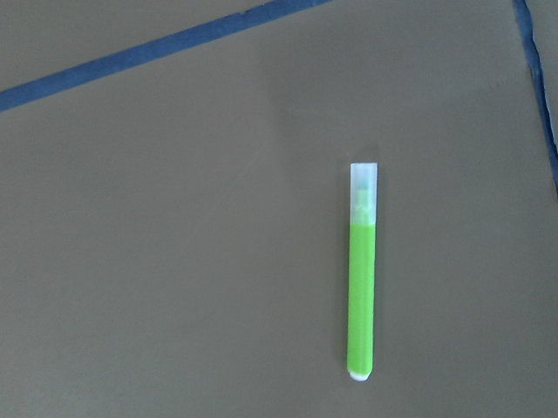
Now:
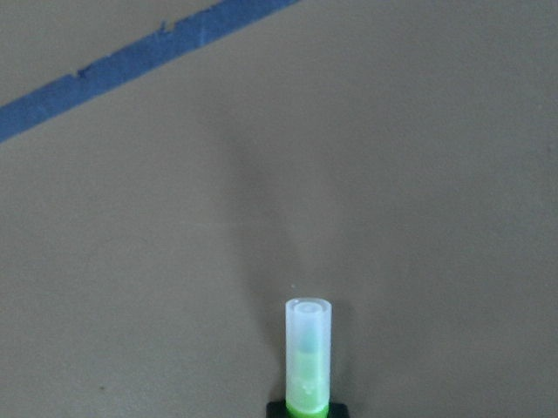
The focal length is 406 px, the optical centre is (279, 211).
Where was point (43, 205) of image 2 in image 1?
[210, 87]
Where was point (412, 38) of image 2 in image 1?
[427, 17]
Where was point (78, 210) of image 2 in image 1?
[231, 93]
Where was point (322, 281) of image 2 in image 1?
[365, 153]
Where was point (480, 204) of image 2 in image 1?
[456, 116]
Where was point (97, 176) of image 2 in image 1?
[245, 74]
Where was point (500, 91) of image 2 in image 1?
[470, 52]
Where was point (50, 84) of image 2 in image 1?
[226, 16]
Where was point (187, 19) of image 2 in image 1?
out of view
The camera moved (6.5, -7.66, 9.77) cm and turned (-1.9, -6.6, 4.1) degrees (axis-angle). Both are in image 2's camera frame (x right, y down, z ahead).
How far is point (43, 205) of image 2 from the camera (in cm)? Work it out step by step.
Match in image 1: (210, 87)
Lens distortion: small
Without the rotation = (210, 87) rotated by (1.9, 6.6, -4.1) degrees = (248, 78)
Disparity in x = 248 - 43 = 205 px
Pixels from centre = 248 - 279 = -31 px
Depth = (focal length × move right - pixels from centre × move ahead) / disparity = (406 × 6.5 - (-31) × 9.77) / 205 = (2639 - (-302.87)) / 205 = 2941.87 / 205 = 14.4 cm
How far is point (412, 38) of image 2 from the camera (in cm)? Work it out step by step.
Match in image 1: (427, 17)
Lens distortion: small
Without the rotation = (427, 17) rotated by (1.9, 6.6, -4.1) degrees = (470, -23)
Disparity in y = -23 - 38 = -61 px
Pixels from centre = -23 - 211 = -234 px
Depth = (focal length × move down - pixels from centre × move ahead) / disparity = (406 × (-7.66) - (-234) × 9.77) / (-61) = (-3109.96 - (-2286.18)) / (-61) = -823.78 / (-61) = 13.5 cm
